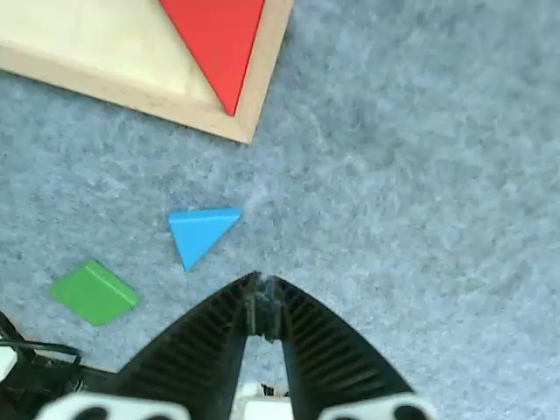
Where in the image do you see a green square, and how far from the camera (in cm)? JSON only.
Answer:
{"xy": [94, 291], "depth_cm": 21.6}

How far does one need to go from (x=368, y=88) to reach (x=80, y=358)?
239 millimetres

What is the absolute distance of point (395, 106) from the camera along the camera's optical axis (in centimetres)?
16.0

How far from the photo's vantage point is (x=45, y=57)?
14.8 centimetres

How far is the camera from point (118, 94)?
15.4 cm

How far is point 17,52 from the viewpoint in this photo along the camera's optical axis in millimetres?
147

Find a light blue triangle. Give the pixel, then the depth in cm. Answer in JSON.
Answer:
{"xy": [199, 232], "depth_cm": 18.8}

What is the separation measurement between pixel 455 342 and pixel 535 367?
58 millimetres

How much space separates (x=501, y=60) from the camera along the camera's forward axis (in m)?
0.15

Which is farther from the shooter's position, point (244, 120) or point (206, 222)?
point (206, 222)

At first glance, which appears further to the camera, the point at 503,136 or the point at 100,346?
the point at 100,346

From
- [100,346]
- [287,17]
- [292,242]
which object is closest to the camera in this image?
[287,17]

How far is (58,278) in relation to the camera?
0.717 ft

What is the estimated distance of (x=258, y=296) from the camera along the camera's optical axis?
0.11 m

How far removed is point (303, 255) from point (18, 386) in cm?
18.6

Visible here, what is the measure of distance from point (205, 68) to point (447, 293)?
166mm

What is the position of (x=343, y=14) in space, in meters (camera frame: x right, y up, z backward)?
(0.020, 0.071, -0.144)

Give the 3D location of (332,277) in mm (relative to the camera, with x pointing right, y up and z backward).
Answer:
(23, -36, -210)

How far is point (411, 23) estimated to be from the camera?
0.475ft
